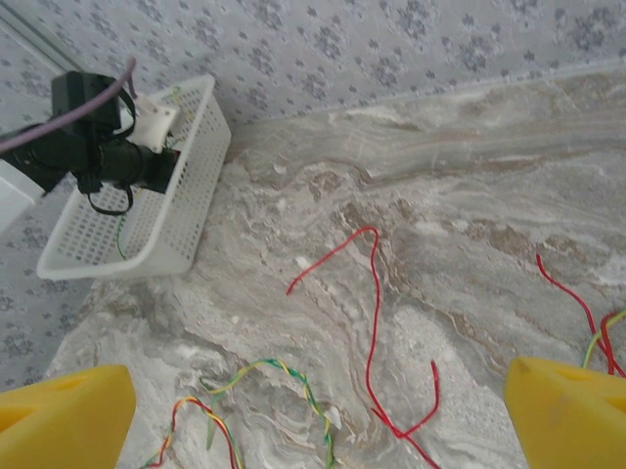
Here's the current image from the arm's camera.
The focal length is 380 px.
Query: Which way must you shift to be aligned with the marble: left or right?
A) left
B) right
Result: B) right
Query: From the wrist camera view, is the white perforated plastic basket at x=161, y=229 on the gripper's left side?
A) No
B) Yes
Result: B) Yes
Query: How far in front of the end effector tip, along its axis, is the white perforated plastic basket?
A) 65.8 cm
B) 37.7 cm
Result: B) 37.7 cm
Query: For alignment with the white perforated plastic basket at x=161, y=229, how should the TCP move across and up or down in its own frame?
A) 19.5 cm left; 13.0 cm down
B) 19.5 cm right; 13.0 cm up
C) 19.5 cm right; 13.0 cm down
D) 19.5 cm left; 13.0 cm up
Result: A) 19.5 cm left; 13.0 cm down
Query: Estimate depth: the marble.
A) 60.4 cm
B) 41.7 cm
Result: B) 41.7 cm
